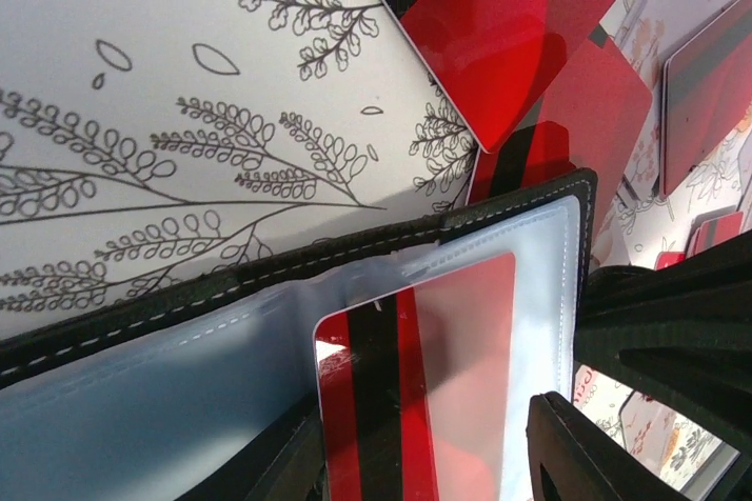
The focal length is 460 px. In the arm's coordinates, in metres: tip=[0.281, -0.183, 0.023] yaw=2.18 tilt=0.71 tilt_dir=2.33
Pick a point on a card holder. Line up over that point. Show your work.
Card holder: pixel (81, 353)
Spot straight below the gripper: (418, 402)
Error right in the picture ≈ -0.053 m
Error up in the picture ≈ 0.030 m
Picture right, in the arm's axes = (cos(yaw), sin(yaw)) = (cos(2.18), sin(2.18)) = (-0.572, 0.820)
Picture up, in the arm's axes = (-sin(yaw), cos(yaw)) = (-0.820, -0.572)
Move = error right × picture right + error up × picture up = -0.053 × (-0.572, 0.820) + 0.030 × (-0.820, -0.572) = (0.006, -0.061) m
New position = tip + move = (0.281, -0.183) + (0.006, -0.061) = (0.287, -0.244) m
Length of the move = √(0.006² + (-0.061)²) = 0.061 m
Already lined up (within 0.02 m)? 0.061 ≥ 0.02, so no
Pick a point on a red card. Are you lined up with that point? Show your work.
Red card: pixel (497, 46)
Spot straight below the gripper: (418, 402)
Error right in the picture ≈ 0.032 m
Error up in the picture ≈ 0.073 m
Picture right, in the arm's axes = (cos(yaw), sin(yaw)) = (cos(2.18), sin(2.18)) = (-0.572, 0.820)
Picture up, in the arm's axes = (-sin(yaw), cos(yaw)) = (-0.820, -0.572)
Move = error right × picture right + error up × picture up = 0.032 × (-0.572, 0.820) + 0.073 × (-0.820, -0.572) = (-0.078, -0.016) m
New position = tip + move = (0.281, -0.183) + (-0.078, -0.016) = (0.203, -0.199) m
Length of the move = √((-0.078)² + (-0.016)²) = 0.080 m
Lined up (within 0.02 m)? 0.080 ≥ 0.02, so no
